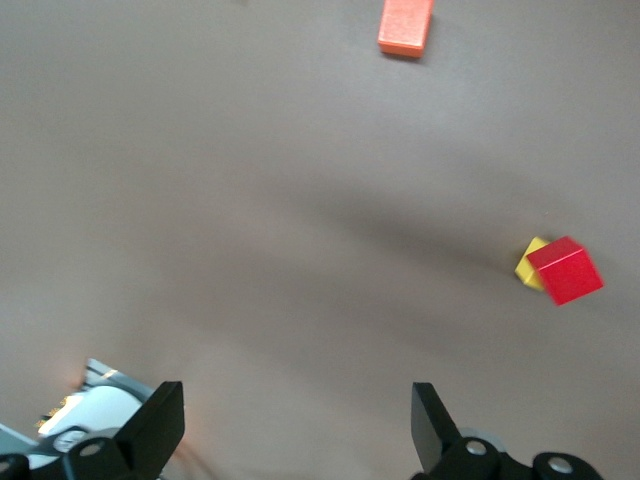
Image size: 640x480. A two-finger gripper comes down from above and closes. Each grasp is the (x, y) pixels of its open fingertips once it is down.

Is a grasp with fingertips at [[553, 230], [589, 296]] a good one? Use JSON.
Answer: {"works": true}

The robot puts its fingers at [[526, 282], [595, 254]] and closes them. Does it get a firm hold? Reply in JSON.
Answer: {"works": true}

